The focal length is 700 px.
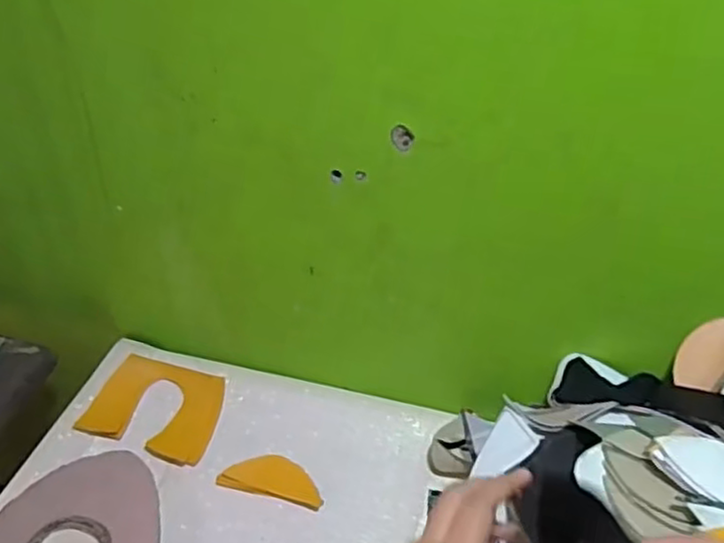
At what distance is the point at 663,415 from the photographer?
1.847 feet

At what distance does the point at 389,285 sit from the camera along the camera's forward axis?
28.54 inches

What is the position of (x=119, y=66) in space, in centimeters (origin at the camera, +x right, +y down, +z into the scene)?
(-23.2, -19.6, 65.0)

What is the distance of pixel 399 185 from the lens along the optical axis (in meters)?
0.644

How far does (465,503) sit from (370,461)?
37.3cm

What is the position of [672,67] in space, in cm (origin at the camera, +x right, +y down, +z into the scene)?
(22.2, -14.7, 52.2)

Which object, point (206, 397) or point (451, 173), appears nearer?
point (451, 173)

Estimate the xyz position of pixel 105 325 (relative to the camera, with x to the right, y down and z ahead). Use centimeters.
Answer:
(-34.0, 7.2, 90.1)

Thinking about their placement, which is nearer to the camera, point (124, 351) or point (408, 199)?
point (408, 199)

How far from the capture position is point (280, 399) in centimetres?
81.1

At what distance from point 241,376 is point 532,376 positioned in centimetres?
33.3

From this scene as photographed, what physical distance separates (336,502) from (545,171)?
1.255 feet

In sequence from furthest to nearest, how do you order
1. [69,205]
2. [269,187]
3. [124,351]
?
[124,351] > [69,205] > [269,187]

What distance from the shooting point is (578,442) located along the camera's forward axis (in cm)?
54.1

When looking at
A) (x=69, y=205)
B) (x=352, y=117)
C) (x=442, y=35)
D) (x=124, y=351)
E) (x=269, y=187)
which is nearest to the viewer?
(x=442, y=35)

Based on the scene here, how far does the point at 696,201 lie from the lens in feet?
1.899

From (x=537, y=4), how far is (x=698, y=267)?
26.5 centimetres

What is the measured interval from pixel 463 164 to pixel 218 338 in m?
0.408

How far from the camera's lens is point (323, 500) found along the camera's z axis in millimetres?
711

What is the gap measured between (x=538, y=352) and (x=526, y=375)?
0.113ft

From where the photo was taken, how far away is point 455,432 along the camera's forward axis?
2.390ft

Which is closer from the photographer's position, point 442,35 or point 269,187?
point 442,35

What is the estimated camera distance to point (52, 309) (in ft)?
2.929
